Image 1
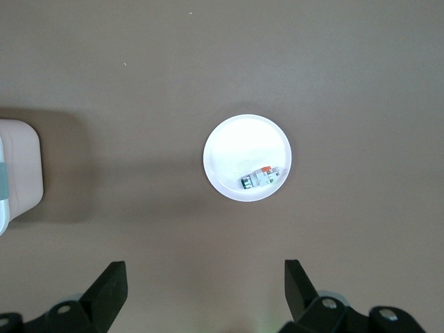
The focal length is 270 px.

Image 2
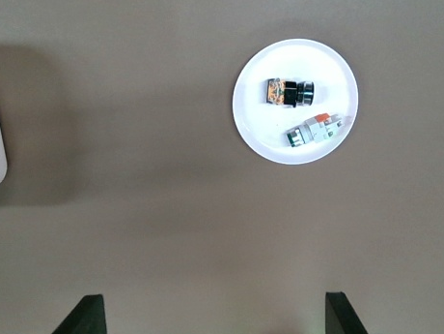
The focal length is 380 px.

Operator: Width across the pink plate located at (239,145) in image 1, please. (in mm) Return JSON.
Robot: {"answer_mm": 187}
